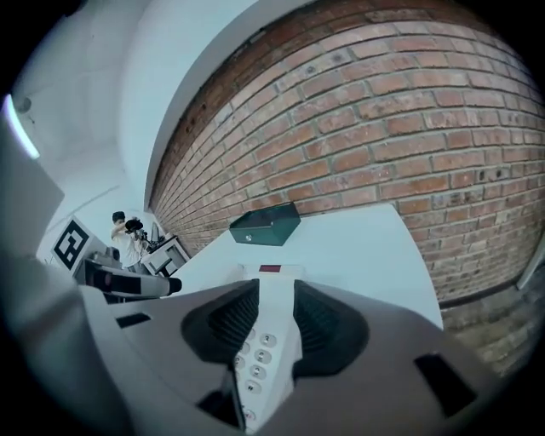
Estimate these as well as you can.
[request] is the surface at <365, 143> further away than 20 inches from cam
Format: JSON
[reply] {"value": false}
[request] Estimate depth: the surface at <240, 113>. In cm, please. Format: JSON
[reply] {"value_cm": 40.0}
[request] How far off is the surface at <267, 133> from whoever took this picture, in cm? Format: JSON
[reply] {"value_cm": 39.8}
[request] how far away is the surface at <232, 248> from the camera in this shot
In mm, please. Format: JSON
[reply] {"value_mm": 507}
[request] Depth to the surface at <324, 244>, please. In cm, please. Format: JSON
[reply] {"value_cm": 30.6}
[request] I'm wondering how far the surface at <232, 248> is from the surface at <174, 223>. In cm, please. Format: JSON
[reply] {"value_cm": 139.6}
